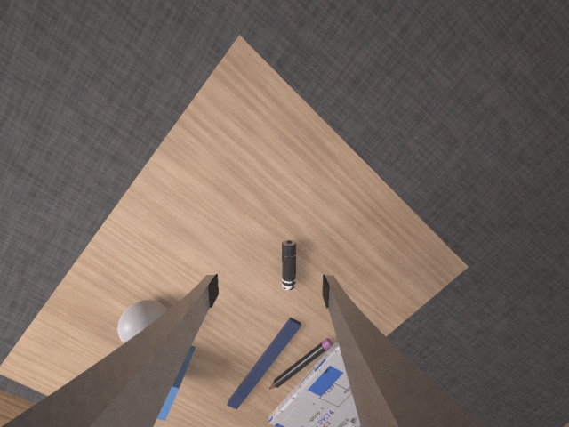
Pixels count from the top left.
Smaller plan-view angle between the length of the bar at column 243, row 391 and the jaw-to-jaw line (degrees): 58°
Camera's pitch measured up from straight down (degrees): 16°
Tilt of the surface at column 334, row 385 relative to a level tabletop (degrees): 0°
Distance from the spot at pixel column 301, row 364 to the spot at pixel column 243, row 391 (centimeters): 8.4cm
